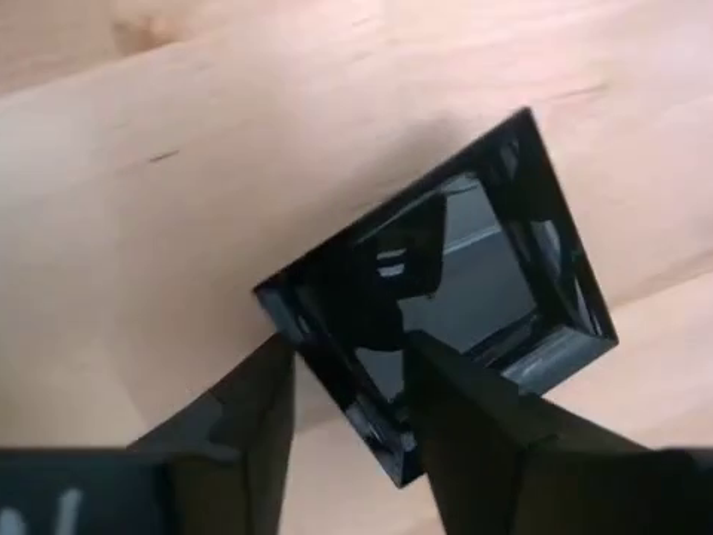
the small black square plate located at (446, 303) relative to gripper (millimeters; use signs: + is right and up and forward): (19, 14, -3)
